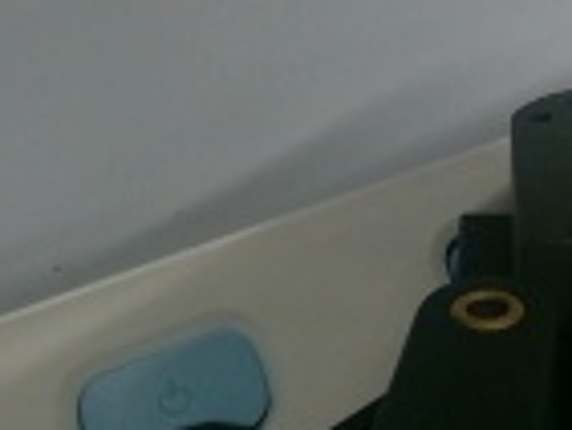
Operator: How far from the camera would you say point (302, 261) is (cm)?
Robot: 10.6 cm
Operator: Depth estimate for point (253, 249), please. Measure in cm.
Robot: 10.7 cm
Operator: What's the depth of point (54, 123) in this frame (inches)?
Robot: 5.6 in
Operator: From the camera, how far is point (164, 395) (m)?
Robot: 0.101 m
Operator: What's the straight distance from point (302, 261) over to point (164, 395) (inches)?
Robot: 0.8 in
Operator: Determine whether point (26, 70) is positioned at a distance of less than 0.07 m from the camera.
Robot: Nope
